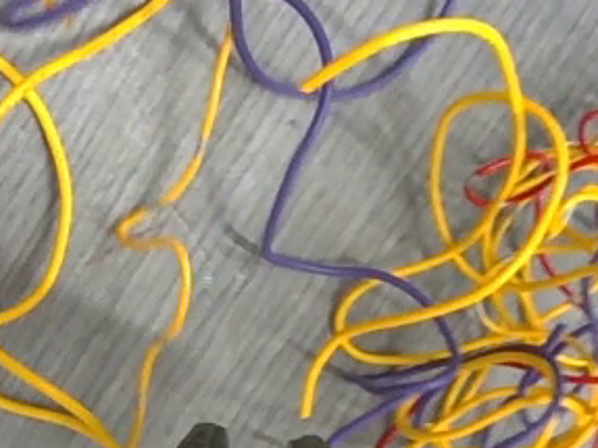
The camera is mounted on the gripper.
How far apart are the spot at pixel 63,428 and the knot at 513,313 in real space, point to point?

10.6 centimetres

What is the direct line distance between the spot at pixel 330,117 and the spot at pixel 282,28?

1.9 centimetres

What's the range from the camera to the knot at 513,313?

21.1 centimetres

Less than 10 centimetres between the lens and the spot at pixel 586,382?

no

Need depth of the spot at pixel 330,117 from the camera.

17.5 centimetres

